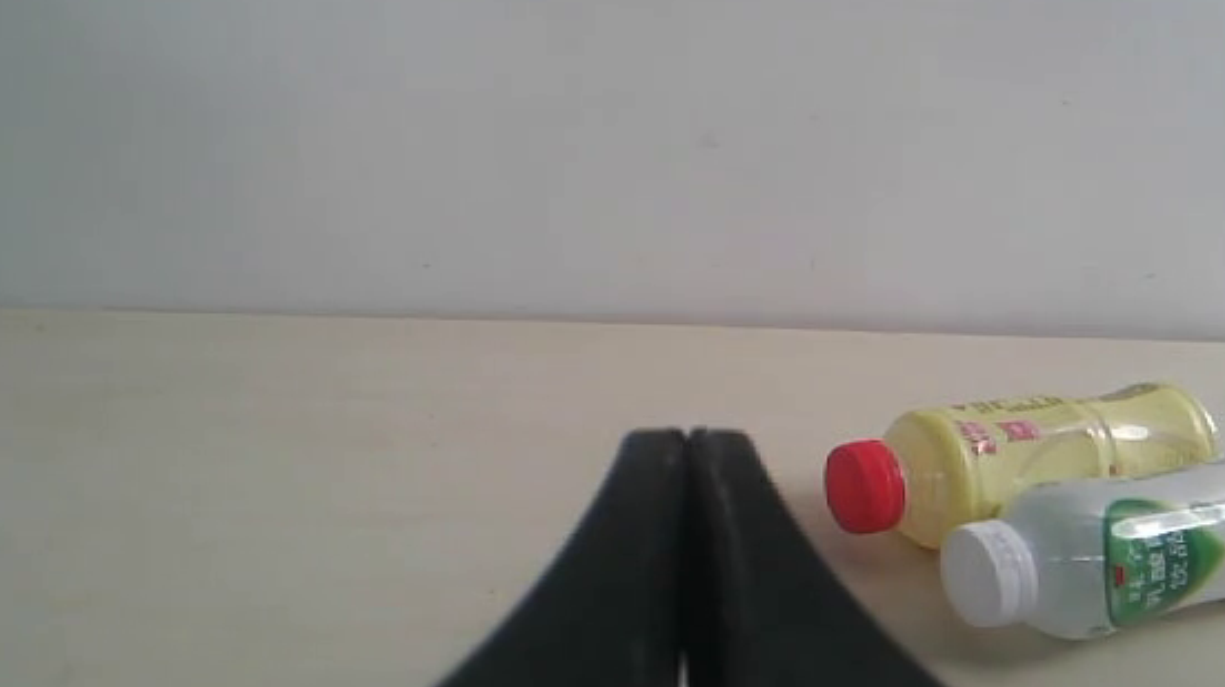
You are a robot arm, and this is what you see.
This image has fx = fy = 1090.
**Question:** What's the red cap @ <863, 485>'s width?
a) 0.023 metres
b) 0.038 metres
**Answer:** b) 0.038 metres

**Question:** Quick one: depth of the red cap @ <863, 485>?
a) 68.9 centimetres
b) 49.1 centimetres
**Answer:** b) 49.1 centimetres

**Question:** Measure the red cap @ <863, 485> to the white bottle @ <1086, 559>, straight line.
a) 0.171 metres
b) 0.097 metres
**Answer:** b) 0.097 metres

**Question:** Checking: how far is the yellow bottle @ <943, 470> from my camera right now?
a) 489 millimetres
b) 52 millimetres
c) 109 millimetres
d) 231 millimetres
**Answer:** a) 489 millimetres

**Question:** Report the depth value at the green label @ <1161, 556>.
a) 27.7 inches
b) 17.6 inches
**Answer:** b) 17.6 inches

